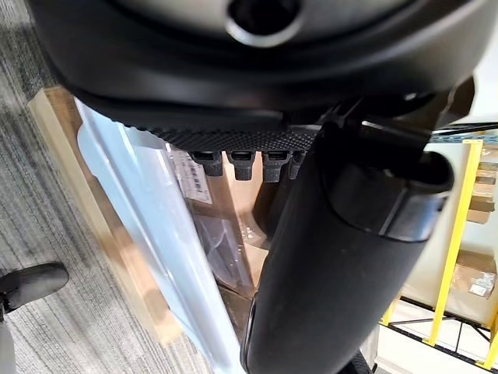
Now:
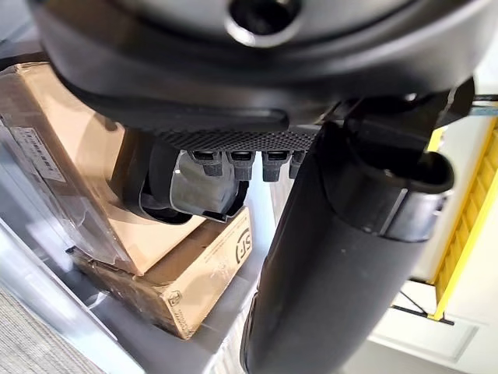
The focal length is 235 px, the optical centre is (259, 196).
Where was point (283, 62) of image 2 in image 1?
on the gripper
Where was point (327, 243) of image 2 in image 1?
on the gripper
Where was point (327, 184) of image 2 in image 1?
on the gripper
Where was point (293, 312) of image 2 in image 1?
on the gripper
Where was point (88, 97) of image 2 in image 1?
on the gripper
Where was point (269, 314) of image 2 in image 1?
on the gripper
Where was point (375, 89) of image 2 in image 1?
on the gripper
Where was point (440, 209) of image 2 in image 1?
on the gripper
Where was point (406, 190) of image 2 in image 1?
on the gripper
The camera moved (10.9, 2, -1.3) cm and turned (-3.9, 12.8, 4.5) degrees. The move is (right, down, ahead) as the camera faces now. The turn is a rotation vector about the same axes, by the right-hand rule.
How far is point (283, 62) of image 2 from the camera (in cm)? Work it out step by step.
Same point in image 1: it moves with the camera, so can't triangulate
Estimated depth ≈ 4.6 cm
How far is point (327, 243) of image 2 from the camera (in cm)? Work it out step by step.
Same point in image 1: it moves with the camera, so can't triangulate
Estimated depth ≈ 6.1 cm
